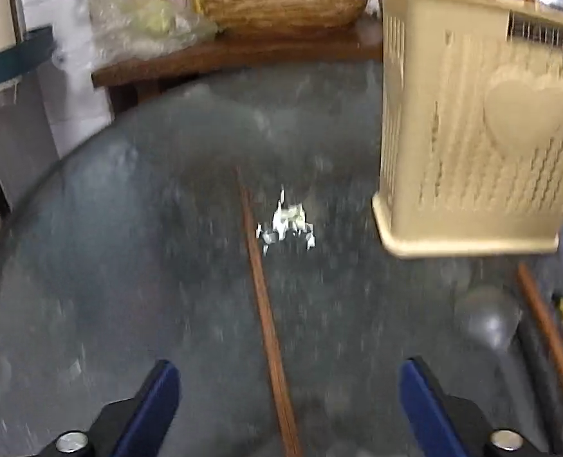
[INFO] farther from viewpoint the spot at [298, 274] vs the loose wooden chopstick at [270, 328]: The spot at [298, 274]
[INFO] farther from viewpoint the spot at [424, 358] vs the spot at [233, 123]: The spot at [233, 123]
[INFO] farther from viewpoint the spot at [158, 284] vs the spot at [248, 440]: The spot at [158, 284]
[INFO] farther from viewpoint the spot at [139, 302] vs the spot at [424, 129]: The spot at [139, 302]
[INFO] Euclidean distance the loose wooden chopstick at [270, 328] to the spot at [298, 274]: 4 cm
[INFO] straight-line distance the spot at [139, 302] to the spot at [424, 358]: 16 cm
